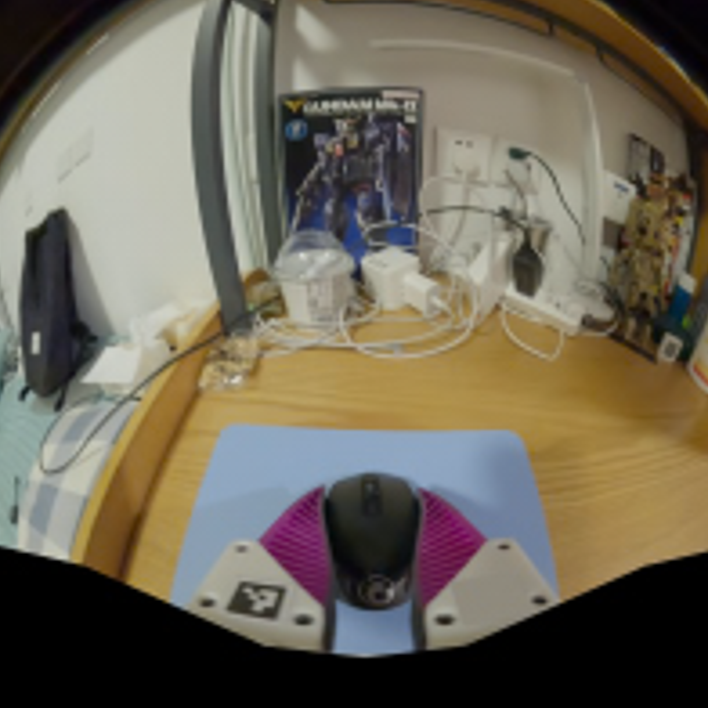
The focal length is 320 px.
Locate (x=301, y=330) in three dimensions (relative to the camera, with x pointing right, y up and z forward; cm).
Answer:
(-6.3, 2.9, 37.8)

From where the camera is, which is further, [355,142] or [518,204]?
[518,204]

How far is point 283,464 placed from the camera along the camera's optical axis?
9.49 inches

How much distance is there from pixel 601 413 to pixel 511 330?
6.47 inches

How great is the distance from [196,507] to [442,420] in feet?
0.732

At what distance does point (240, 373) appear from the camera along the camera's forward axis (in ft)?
1.031

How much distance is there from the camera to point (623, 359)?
319 millimetres

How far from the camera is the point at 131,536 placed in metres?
0.178

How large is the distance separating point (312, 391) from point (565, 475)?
0.815ft

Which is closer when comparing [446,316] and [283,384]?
[283,384]

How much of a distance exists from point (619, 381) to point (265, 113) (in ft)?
1.962

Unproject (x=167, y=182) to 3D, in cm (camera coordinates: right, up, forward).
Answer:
(-35.6, 33.2, 45.4)

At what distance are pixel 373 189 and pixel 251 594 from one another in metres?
0.436

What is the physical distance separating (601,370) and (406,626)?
1.179 ft

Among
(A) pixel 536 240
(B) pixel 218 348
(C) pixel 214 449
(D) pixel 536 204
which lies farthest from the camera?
(D) pixel 536 204

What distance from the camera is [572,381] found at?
29.6 centimetres

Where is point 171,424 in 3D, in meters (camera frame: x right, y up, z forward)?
(-0.179, -0.066, 0.266)

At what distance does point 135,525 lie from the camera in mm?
187

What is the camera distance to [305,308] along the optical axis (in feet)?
1.179

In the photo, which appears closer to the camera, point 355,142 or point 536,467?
point 536,467

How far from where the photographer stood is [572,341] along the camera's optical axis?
1.165 feet

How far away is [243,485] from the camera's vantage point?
0.225 meters

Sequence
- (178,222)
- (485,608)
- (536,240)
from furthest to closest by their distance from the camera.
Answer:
(178,222), (536,240), (485,608)
